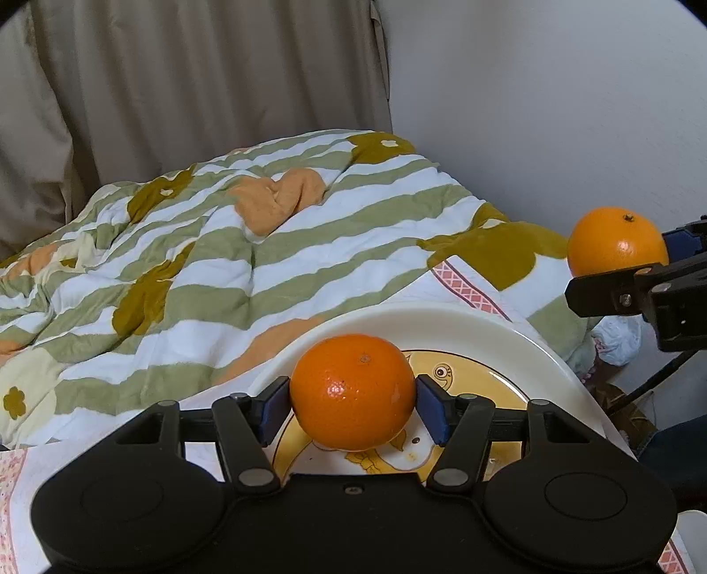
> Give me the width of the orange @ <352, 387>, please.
5 cm
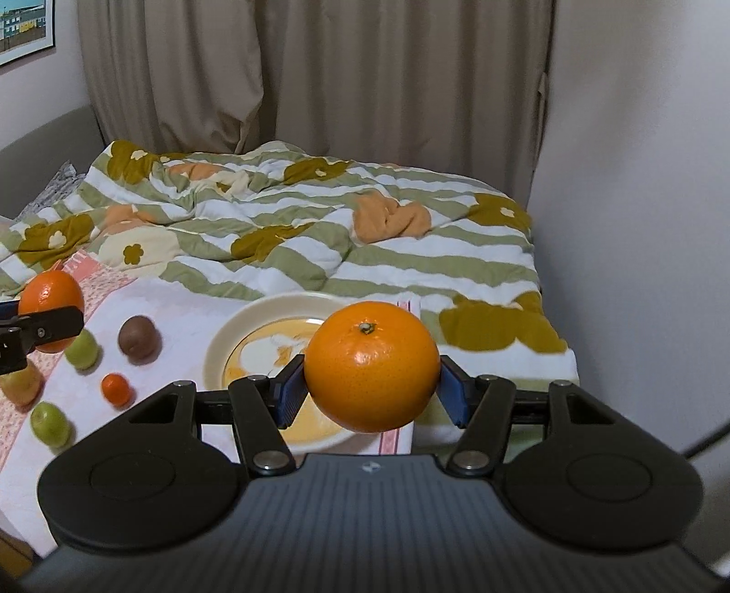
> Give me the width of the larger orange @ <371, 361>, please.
5 cm
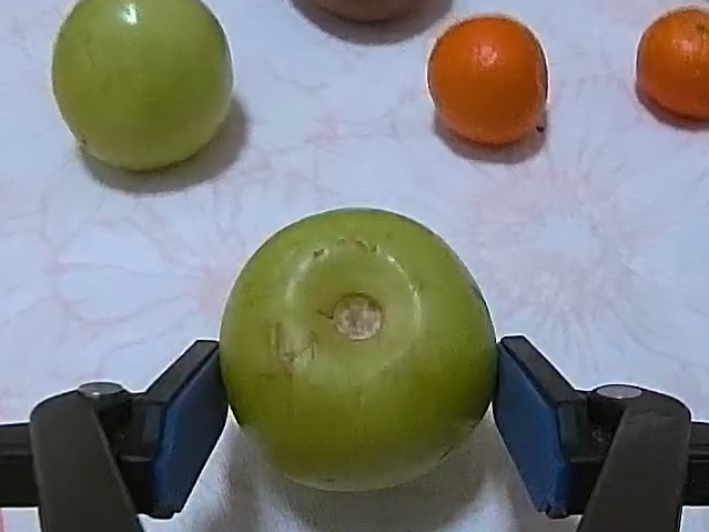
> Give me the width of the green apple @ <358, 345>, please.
5 cm
